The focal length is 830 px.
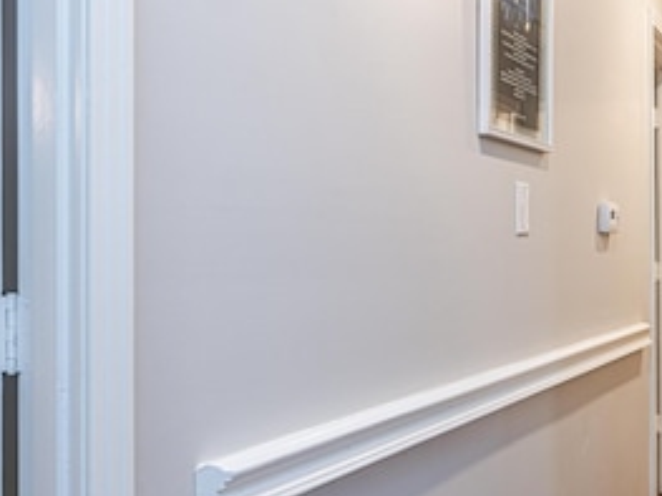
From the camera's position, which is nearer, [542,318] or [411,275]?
[411,275]

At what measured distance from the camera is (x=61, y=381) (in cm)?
82

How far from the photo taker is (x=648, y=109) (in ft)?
9.59

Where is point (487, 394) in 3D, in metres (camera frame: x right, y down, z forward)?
(0.30, 0.29, 1.67)

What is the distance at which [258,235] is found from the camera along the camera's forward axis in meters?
1.08

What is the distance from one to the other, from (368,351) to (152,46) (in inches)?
24.4

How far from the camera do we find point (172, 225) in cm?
94

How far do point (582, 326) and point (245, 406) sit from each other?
1470mm

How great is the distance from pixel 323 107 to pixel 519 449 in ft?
3.35

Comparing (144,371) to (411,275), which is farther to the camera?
(411,275)

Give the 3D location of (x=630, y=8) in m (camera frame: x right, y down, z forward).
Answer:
(0.92, -0.74, 2.82)

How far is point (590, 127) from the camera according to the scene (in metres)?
2.36

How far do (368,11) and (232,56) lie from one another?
1.25 ft

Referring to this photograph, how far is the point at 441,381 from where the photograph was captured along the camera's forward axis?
1.55 m

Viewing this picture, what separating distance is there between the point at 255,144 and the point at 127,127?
0.83ft

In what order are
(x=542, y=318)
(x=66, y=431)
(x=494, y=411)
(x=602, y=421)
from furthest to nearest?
(x=602, y=421) → (x=542, y=318) → (x=494, y=411) → (x=66, y=431)

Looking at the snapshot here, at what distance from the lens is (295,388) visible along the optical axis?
3.76 feet

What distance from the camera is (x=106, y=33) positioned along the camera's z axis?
2.73ft

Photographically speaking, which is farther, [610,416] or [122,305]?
[610,416]

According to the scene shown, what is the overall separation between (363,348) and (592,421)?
4.24ft

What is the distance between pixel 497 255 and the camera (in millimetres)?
1798

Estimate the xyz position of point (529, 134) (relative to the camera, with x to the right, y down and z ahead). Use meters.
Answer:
(0.42, -0.24, 1.92)

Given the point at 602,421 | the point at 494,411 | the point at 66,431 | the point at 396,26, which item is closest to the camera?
the point at 66,431
